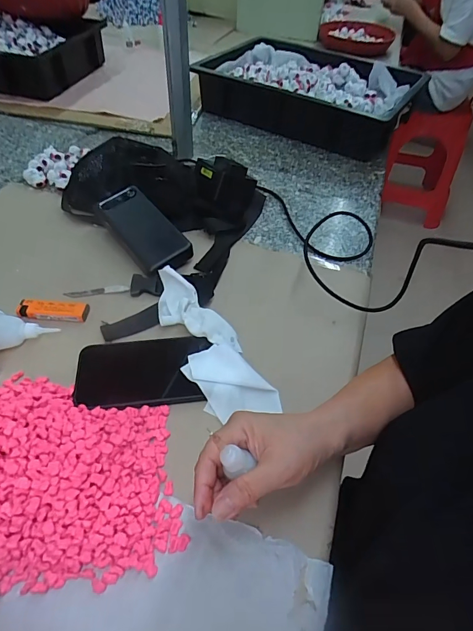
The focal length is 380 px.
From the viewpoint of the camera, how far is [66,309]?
0.456 meters

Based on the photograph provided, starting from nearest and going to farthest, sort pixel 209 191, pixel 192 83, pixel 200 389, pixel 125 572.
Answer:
pixel 125 572 < pixel 200 389 < pixel 209 191 < pixel 192 83

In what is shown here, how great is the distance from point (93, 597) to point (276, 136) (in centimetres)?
83.9

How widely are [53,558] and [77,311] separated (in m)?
0.258

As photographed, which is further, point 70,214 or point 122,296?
point 70,214

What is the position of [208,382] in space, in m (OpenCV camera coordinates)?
(-0.029, 0.070, 0.394)

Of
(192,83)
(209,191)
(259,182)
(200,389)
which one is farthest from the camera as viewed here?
(192,83)

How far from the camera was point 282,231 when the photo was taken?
23.52 inches

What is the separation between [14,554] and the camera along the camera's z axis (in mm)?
287

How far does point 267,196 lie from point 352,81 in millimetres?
468

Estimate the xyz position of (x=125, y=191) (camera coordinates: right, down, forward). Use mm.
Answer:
(-164, -184, 562)

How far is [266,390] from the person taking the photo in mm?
401

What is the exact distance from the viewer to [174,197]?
1.837ft

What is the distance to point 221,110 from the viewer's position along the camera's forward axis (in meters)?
0.876

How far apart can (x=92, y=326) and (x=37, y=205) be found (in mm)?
288

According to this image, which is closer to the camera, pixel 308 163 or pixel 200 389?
pixel 200 389

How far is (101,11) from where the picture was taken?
1420 mm

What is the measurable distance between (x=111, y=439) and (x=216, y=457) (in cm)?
11.4

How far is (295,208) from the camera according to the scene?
25.30 inches

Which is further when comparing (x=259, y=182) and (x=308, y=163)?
(x=308, y=163)

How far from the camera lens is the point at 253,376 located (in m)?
0.402

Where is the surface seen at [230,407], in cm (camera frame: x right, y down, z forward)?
(-0.6, 9.5, 39.1)

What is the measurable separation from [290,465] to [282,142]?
0.725 metres
